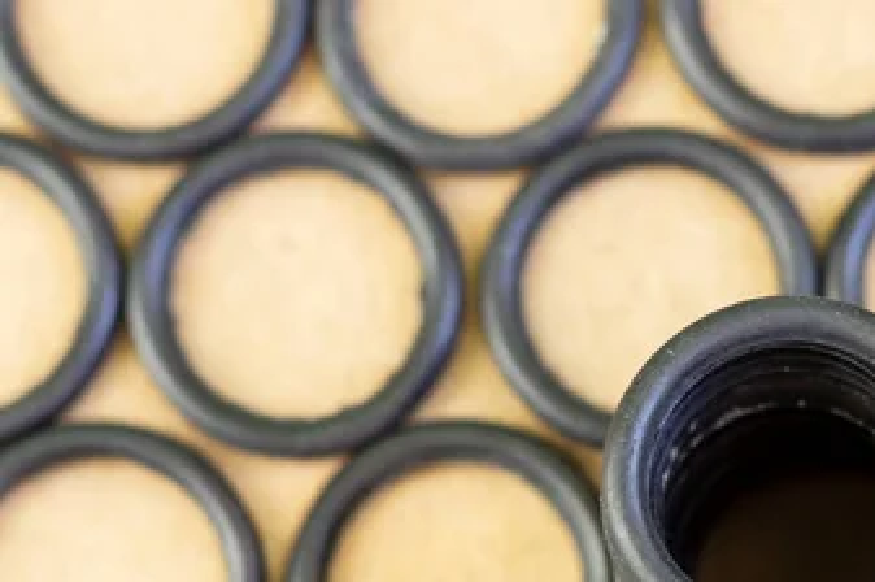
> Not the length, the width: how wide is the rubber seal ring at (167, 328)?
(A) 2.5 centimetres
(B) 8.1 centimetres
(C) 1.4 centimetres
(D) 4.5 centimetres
A
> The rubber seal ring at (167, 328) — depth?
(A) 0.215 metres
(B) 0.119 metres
A
